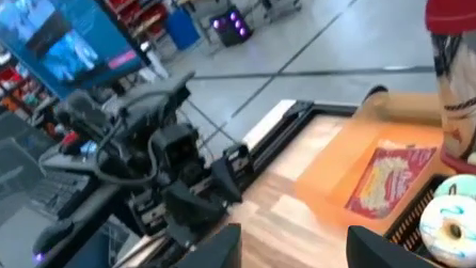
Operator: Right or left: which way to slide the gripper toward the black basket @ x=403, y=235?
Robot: right
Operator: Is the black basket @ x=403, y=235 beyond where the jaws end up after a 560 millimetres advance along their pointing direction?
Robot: no
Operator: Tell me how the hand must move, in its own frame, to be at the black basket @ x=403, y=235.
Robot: right by 166 millimetres, down by 163 millimetres, forward by 289 millimetres
